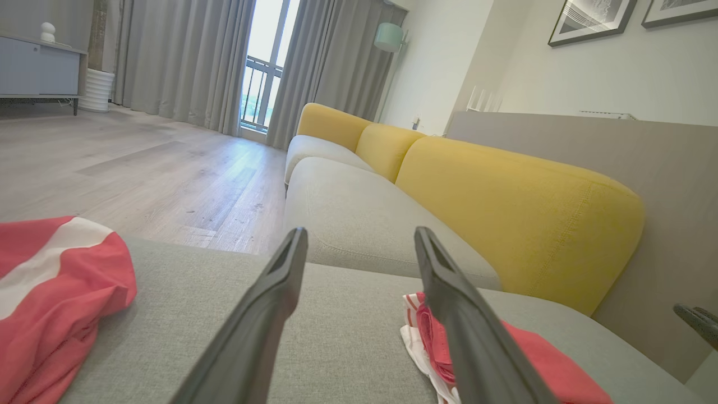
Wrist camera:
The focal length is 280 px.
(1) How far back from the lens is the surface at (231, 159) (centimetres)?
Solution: 231.6
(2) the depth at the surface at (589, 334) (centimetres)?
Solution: 48.3
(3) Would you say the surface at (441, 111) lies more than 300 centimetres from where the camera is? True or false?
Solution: False.
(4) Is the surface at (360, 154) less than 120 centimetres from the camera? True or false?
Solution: False.
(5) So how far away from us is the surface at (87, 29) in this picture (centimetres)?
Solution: 222.9
